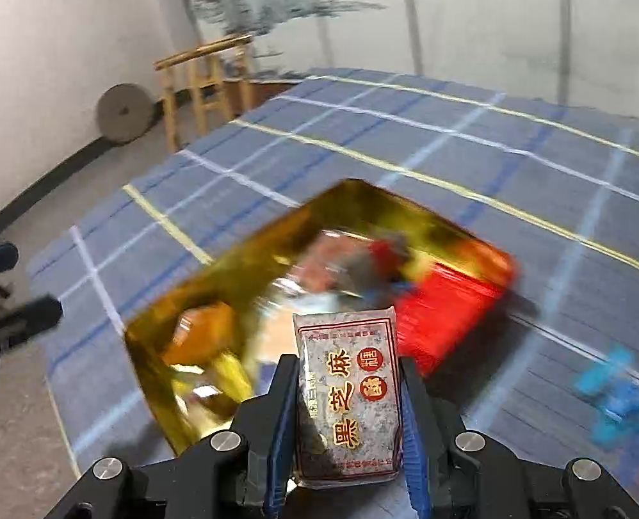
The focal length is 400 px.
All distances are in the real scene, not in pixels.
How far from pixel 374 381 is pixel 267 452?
40mm

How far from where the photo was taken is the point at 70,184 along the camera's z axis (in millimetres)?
2536

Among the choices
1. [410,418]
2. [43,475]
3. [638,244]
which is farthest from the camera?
[43,475]

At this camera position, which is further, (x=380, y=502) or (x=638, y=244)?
(x=638, y=244)

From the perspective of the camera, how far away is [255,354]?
27.9 cm

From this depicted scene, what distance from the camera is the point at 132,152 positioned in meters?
2.608

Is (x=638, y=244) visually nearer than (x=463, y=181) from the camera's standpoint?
Yes

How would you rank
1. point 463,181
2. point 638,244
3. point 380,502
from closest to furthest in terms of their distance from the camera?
point 380,502 → point 638,244 → point 463,181

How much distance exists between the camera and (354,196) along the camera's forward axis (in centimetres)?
34.4

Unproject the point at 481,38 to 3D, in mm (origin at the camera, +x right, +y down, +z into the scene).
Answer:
(456, -645, 941)

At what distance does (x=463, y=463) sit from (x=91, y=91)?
3312 millimetres

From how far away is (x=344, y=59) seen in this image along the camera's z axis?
56.32 inches

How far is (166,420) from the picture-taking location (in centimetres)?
21.5

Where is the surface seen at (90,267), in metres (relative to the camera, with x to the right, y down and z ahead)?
(-0.283, 0.009, 0.428)

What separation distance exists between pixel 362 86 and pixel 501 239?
451 mm

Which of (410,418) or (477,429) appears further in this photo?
(477,429)

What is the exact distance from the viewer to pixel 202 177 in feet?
1.694

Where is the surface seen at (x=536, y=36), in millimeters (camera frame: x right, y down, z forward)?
(567, -603, 812)

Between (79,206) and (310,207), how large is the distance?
243.2 cm

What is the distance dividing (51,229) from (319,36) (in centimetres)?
194.0

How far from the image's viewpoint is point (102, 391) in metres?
0.288

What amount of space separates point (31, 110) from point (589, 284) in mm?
3287

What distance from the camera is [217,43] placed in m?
1.279
